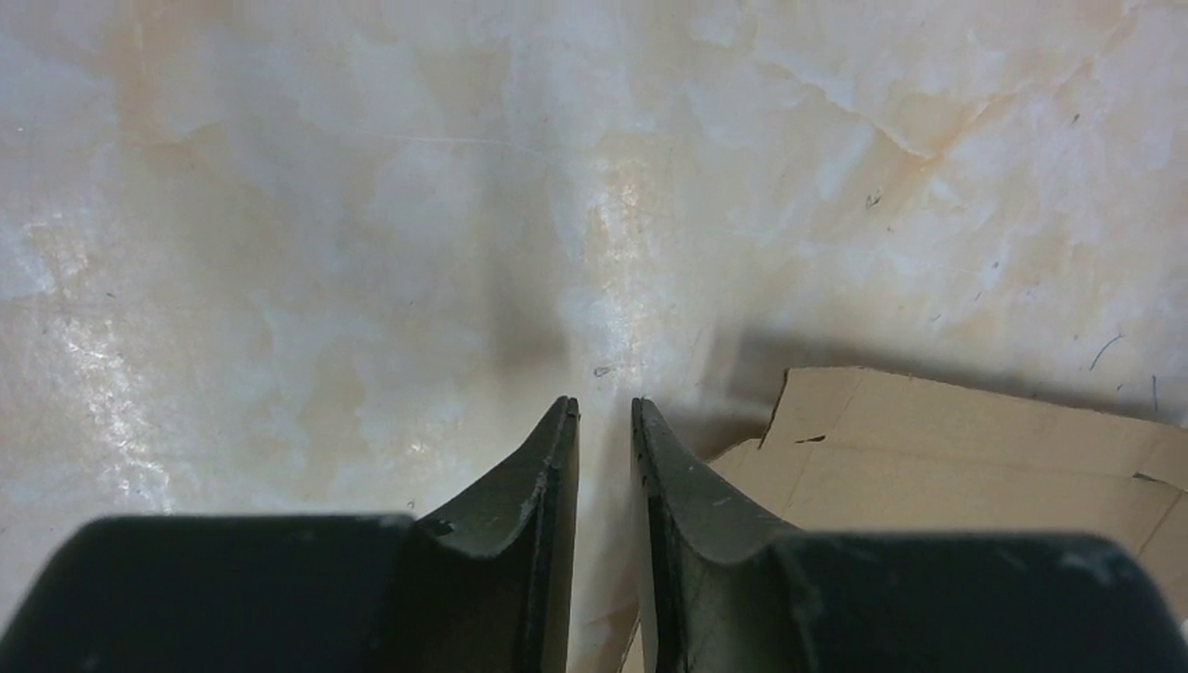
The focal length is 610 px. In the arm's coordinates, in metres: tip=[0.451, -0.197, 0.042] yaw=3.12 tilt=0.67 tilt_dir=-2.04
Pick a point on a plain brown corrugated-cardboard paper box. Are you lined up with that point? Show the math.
Plain brown corrugated-cardboard paper box: at (893, 452)
Spot straight below the gripper: (575, 382)
Error right in the picture ≈ 0.125 m
Error up in the picture ≈ -0.043 m
Picture right, in the arm's axes = (cos(yaw), sin(yaw)) = (cos(3.12), sin(3.12)) = (-1.000, 0.022)
Picture up, in the arm's axes = (-sin(yaw), cos(yaw)) = (-0.022, -1.000)
Move = error right · picture right + error up · picture up = 0.125 · (-1.000, 0.022) + (-0.043) · (-0.022, -1.000) = (-0.124, 0.046) m
Target = tip + move = (0.451, -0.197) + (-0.124, 0.046) = (0.327, -0.151) m
Length of the move = √((-0.124)² + 0.046²) = 0.132 m
Lined up (within 0.02 m)? 0.132 ≥ 0.02, so no
